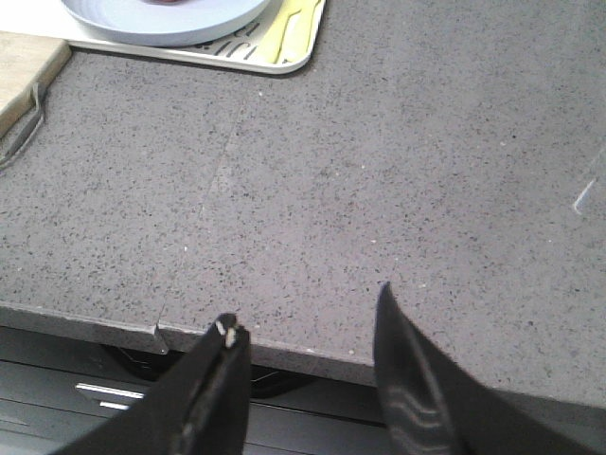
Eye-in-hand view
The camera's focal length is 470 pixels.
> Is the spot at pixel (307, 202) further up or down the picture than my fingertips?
up
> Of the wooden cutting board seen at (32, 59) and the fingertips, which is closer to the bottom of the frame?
the fingertips
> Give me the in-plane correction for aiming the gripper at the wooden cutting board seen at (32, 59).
left by 0.243 m, up by 0.055 m
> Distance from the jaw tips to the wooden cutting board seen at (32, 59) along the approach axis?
0.340 m
